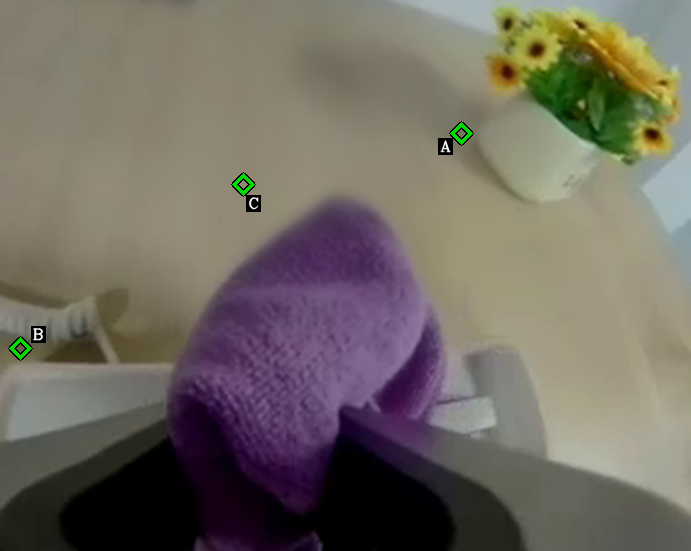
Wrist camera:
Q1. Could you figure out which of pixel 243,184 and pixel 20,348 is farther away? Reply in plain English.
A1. Of the two, pixel 243,184 and pixel 20,348, the farther is pixel 243,184.

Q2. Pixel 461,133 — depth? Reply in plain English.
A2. Seen from the camera, pixel 461,133 lies at a depth of 375 mm.

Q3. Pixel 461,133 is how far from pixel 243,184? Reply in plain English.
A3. Measured in 3D, the distance from pixel 243,184 to pixel 461,133 is 257 mm.

